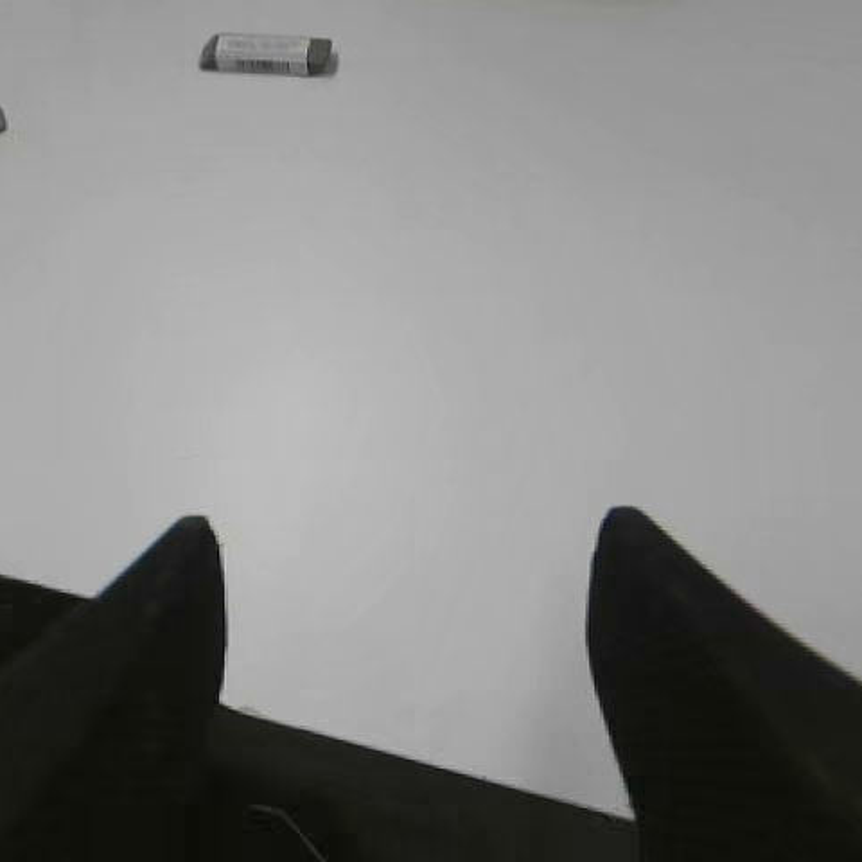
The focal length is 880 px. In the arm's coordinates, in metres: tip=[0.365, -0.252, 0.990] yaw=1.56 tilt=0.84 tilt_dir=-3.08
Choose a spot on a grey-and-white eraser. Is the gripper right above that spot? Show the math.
Grey-and-white eraser: at (228, 52)
Spot straight below the gripper: (451, 703)
Error right in the picture ≈ -0.095 m
Error up in the picture ≈ 0.292 m
Picture right, in the arm's axes = (cos(yaw), sin(yaw)) = (cos(1.56), sin(1.56)) = (0.011, 1.000)
Picture up, in the arm's axes = (-sin(yaw), cos(yaw)) = (-1.000, 0.011)
Move = error right · picture right + error up · picture up = -0.095 · (0.011, 1.000) + 0.292 · (-1.000, 0.011) = (-0.293, -0.092) m
Target = tip + move = (0.365, -0.252) + (-0.293, -0.092) = (0.072, -0.344) m
Distance to move = √((-0.293)² + (-0.092)²) = 0.307 m
Lined up (within 0.02 m)? 0.307 ≥ 0.02, so no
